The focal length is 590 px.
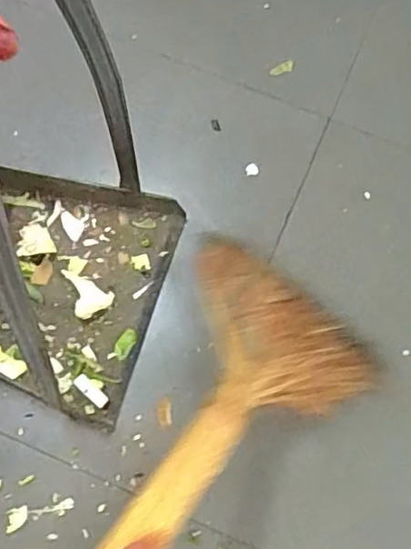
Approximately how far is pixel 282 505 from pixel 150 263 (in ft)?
1.18

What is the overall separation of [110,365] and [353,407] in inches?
12.68

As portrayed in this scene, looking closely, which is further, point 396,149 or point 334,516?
point 396,149

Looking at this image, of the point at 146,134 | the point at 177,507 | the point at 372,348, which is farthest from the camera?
the point at 146,134

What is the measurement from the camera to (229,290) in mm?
713

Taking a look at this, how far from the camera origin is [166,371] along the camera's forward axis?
771mm

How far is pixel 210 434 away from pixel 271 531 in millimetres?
254

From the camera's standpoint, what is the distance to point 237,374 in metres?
0.63

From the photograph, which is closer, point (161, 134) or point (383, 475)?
point (383, 475)

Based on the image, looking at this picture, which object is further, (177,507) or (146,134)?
(146,134)

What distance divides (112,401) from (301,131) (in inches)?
18.88

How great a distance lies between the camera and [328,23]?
0.95 metres

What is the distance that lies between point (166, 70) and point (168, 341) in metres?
0.42

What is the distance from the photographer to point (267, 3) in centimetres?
96.1

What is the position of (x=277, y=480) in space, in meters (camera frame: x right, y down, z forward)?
(0.090, 0.256, 0.736)

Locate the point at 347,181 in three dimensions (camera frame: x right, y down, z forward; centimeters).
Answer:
(21.2, -13.8, 86.1)

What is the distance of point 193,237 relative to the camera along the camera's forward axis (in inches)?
31.86

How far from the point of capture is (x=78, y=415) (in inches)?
29.76

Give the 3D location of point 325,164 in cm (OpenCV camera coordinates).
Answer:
(17.9, -16.3, 86.9)

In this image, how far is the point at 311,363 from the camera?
0.70m

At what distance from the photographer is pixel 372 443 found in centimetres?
75.8

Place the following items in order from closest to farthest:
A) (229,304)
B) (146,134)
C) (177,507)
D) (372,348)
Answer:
(177,507) → (229,304) → (372,348) → (146,134)

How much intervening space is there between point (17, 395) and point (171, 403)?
193mm
